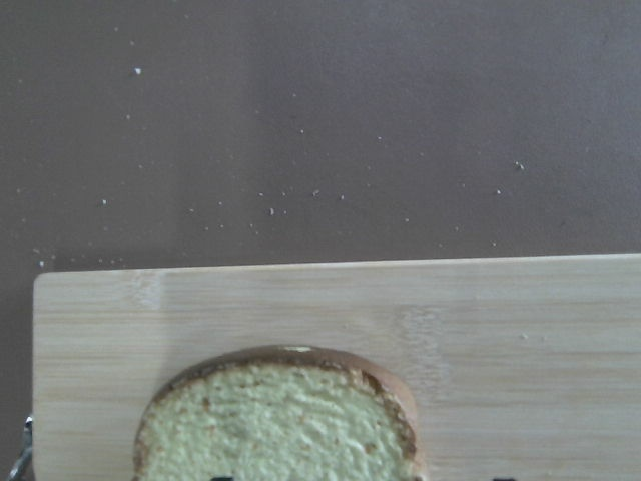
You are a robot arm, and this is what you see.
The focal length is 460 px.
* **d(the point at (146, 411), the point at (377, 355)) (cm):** 9
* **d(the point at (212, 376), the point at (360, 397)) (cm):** 5
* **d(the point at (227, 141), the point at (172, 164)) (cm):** 3
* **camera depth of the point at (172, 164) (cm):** 21
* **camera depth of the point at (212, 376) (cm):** 17
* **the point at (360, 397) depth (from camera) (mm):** 162
